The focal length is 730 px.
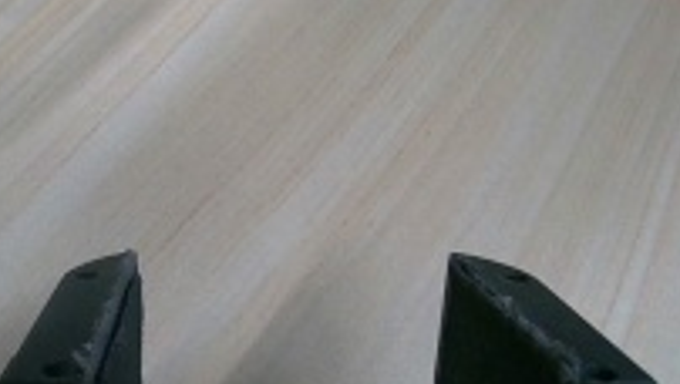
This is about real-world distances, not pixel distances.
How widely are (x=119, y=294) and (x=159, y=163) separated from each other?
0.060m

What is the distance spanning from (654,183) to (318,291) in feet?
0.285

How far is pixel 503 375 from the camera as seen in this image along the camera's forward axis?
0.277ft

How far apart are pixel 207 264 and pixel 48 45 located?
0.057 metres

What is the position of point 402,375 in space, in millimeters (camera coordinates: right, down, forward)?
(11, 34, 136)

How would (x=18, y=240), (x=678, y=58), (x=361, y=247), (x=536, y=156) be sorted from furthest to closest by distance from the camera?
(x=678, y=58) > (x=536, y=156) > (x=361, y=247) > (x=18, y=240)

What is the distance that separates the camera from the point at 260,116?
15.4 cm

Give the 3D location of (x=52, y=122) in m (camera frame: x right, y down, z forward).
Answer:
(-0.056, -0.014, 0.137)

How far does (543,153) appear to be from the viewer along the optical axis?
17.3cm

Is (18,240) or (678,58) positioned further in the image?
(678,58)

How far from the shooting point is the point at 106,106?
5.63 inches

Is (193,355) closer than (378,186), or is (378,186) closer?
(193,355)

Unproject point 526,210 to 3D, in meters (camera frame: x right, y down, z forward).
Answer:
(0.039, 0.004, 0.164)

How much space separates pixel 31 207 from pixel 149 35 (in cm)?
4.7

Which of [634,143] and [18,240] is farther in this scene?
[634,143]

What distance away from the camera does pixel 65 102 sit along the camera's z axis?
14.1 centimetres

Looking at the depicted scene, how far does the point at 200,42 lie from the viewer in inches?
6.21

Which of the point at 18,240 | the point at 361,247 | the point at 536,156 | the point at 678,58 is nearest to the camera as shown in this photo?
the point at 18,240

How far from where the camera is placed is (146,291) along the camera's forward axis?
0.127m

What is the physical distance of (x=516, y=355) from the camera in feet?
0.269

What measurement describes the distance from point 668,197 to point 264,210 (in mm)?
95

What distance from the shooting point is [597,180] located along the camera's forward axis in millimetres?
174

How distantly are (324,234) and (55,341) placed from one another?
79 mm
